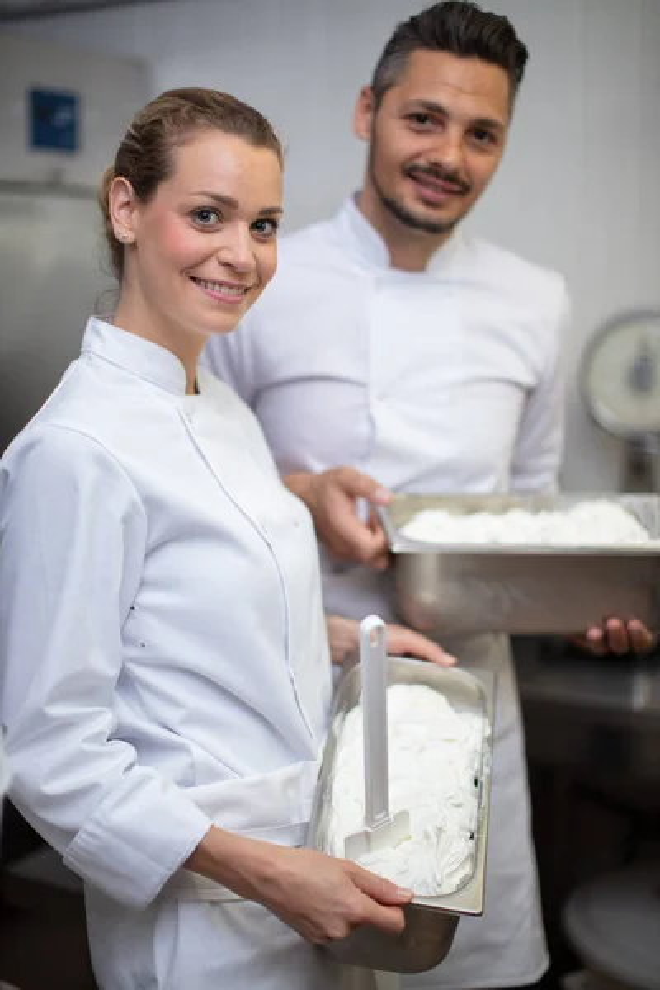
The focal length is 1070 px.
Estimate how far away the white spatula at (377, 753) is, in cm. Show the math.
Edge pixels: (375, 616), (360, 857)
Physical size ≈ 22.0 cm
Apparent size = √((375 − 360)² + (857 − 616)²) = 241 px
Distance from the camera = focal length × physical size ÷ apparent size = 1070 × 22.0 ÷ 241 = 97.7 cm
